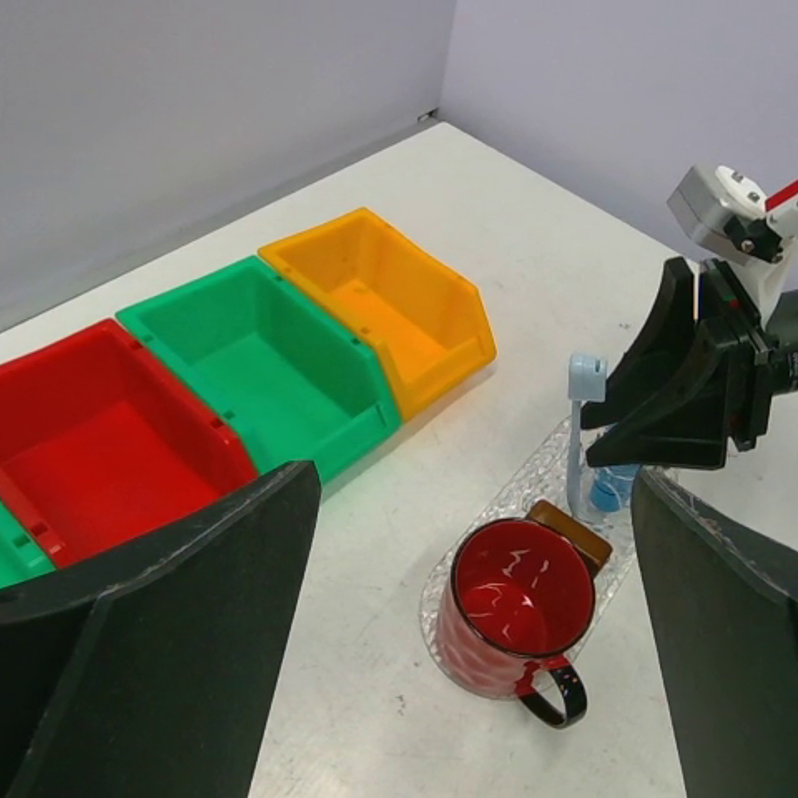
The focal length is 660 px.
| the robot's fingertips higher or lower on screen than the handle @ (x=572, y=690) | higher |
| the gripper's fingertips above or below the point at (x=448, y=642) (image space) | above |
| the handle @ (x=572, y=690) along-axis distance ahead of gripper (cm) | 2.5 |
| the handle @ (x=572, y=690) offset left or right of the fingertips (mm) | 49 right |
